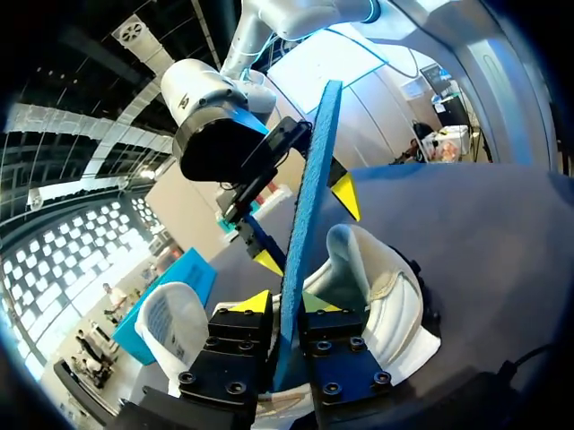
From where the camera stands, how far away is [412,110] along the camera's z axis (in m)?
1.937

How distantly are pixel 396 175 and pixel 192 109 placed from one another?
1.345 feet

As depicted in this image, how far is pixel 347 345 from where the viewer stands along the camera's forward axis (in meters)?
0.063

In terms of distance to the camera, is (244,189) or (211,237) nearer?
(244,189)

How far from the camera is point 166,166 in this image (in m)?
6.344

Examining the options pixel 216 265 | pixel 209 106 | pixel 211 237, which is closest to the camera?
pixel 209 106

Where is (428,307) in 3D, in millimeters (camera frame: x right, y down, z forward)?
(128, 80, 121)

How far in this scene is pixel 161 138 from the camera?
5133 mm

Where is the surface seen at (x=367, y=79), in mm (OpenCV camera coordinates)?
(1074, -1848, 1819)

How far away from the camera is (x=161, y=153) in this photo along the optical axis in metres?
6.000

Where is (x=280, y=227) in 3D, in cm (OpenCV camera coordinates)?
(-1.8, 2.8, 62.8)

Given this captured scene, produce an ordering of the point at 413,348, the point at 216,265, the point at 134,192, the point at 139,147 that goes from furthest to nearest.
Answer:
the point at 134,192 > the point at 139,147 > the point at 216,265 > the point at 413,348

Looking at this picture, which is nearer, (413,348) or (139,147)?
(413,348)

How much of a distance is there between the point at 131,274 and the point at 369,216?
22.030 feet

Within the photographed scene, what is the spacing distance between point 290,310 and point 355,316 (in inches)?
1.25

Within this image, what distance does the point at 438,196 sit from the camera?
0.219 meters

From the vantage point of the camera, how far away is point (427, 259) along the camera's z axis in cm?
16.3

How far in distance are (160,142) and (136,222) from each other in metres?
3.033

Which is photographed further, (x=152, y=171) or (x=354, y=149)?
(x=152, y=171)

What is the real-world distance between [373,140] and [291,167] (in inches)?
44.86

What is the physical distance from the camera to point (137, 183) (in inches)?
226.86

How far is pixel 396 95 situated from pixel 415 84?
1.186 feet

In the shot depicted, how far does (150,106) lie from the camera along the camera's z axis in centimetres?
386.5
